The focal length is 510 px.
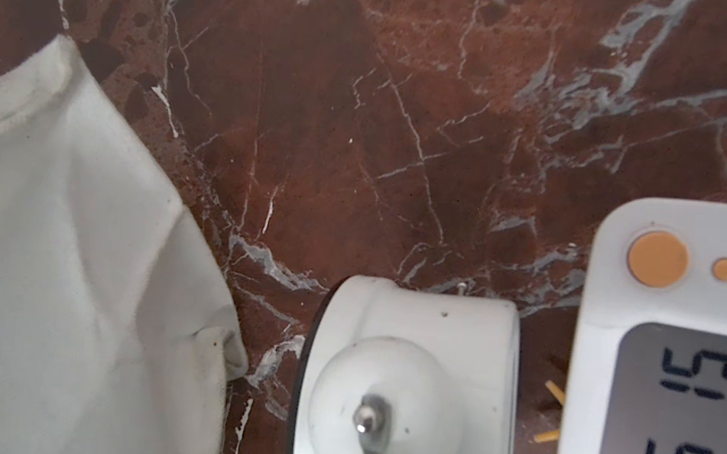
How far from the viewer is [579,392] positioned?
0.515ft

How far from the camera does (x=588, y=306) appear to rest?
0.157 meters

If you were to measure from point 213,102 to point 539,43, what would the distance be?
141 millimetres

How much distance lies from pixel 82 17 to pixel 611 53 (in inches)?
9.66

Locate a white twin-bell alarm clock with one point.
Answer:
(423, 403)

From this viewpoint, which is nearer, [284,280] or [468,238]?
[468,238]

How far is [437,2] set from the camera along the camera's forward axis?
0.211 metres

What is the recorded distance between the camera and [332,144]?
8.74 inches

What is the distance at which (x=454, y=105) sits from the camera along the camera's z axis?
0.680 feet

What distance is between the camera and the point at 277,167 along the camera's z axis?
23.0cm

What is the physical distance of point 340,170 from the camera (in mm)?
221

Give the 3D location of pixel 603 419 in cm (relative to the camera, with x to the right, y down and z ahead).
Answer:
(7.2, 5.4, 15.4)

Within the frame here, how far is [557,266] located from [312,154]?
108mm

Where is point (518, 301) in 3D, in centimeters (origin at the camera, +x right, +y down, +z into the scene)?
(5.9, 2.7, 19.8)

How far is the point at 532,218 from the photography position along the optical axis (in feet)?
0.646

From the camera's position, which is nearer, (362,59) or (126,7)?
(362,59)

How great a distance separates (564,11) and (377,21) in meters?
0.071

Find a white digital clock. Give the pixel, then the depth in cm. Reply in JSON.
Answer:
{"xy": [704, 403], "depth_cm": 14.7}

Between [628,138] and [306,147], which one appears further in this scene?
[306,147]
